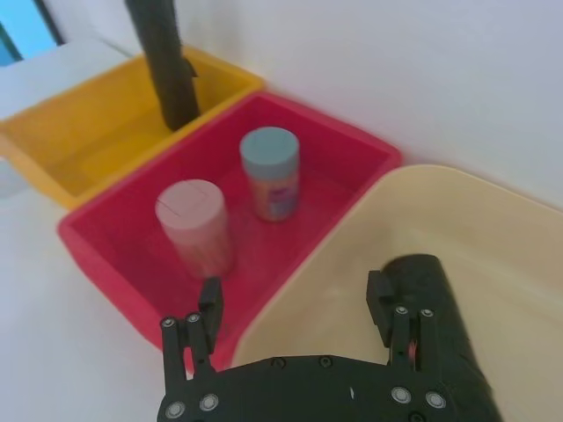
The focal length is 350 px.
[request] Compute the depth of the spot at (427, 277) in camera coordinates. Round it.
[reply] Roughly 0.25 meters
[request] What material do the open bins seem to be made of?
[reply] Plastic
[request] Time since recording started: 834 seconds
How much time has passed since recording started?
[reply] 834 seconds
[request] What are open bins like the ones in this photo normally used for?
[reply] Storing or sorting items
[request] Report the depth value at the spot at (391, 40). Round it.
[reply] Roughly 0.27 meters
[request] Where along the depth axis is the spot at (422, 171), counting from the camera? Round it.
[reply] Roughly 0.28 meters
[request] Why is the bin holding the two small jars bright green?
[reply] It isn't green; the bin holding the two small jars is pinkish red.
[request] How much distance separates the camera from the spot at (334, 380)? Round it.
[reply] Roughly 0.11 meters
